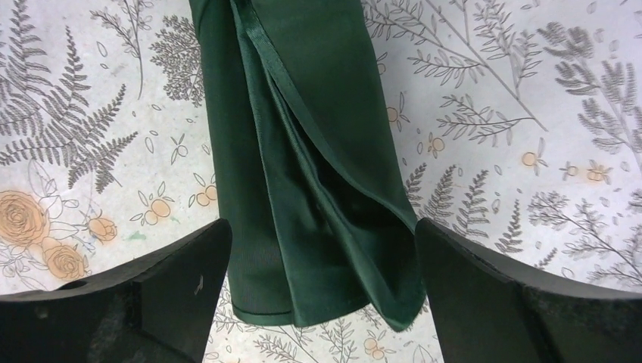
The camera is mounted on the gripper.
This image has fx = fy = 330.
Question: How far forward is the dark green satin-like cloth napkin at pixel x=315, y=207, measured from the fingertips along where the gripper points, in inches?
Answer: 1.0

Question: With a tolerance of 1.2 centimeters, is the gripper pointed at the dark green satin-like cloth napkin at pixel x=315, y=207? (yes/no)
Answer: no

